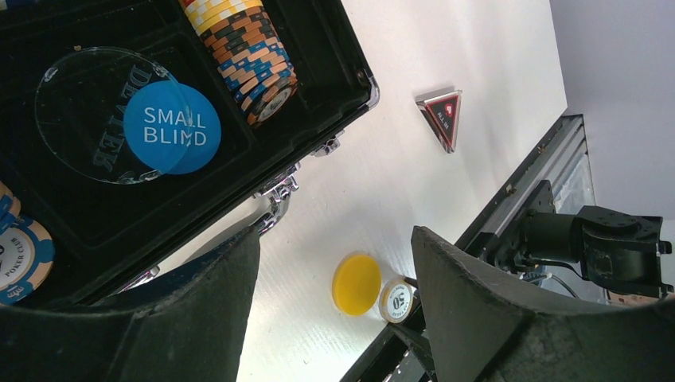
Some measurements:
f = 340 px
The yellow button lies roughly 0.144 meters from the fingertips.
